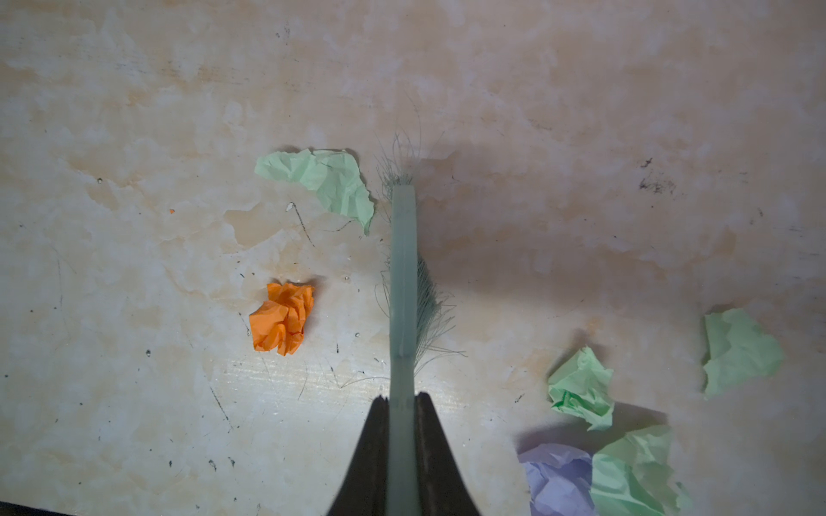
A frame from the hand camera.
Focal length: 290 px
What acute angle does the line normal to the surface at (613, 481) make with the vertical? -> 26°
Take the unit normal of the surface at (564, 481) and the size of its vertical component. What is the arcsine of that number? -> 68°
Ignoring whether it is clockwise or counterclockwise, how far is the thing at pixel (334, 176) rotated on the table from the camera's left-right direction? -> 27°
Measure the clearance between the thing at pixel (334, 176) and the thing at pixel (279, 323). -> 5 cm
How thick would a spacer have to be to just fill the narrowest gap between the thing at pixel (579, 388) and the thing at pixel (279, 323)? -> 17 cm
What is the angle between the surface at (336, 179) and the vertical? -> 89°
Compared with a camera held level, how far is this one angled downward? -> 88°
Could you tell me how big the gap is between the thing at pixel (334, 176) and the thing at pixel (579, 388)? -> 16 cm
